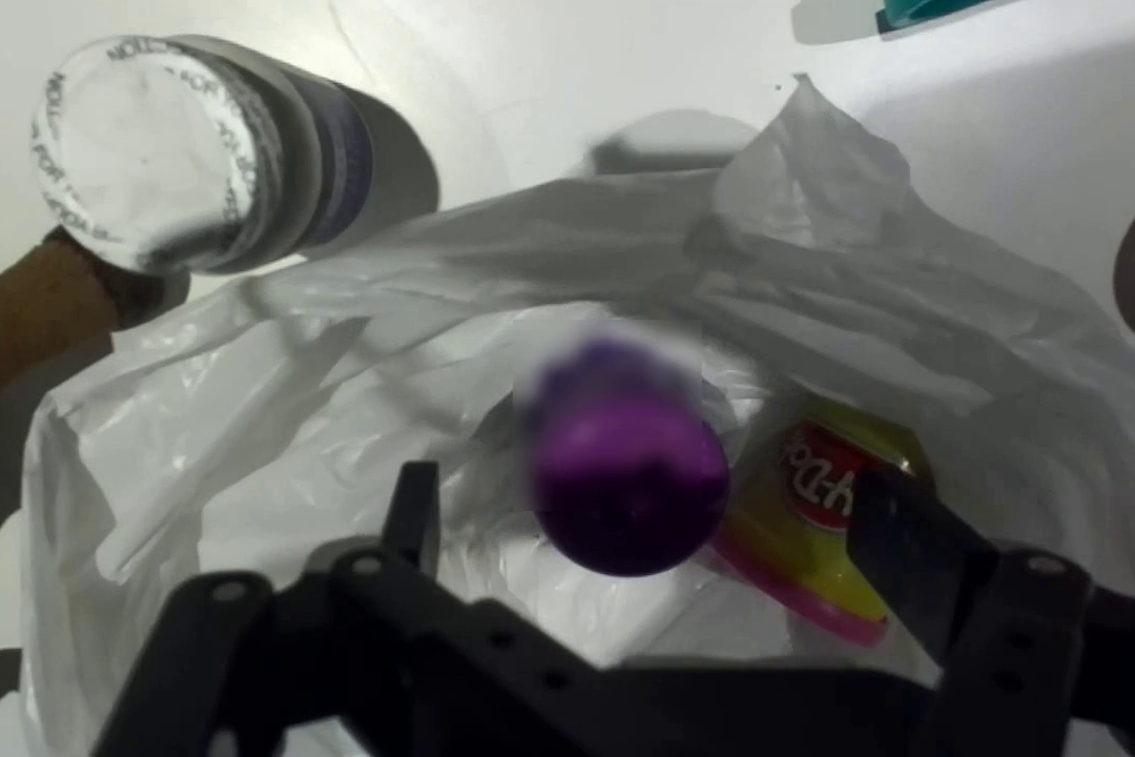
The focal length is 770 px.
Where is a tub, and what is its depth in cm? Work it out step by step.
Position in the image: (630, 489)
Opposite edges: (530, 500), (703, 419)
Apparent size = sqrt((703 - 530)**2 + (500 - 419)**2) = 191 px
Actual size ~ 4.3 cm
Distance = focal length * actual size / apparent size = 770 * 4.3 / 191 = 17.3 cm
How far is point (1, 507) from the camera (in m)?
0.246
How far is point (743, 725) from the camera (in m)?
0.086
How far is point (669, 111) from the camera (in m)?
0.205
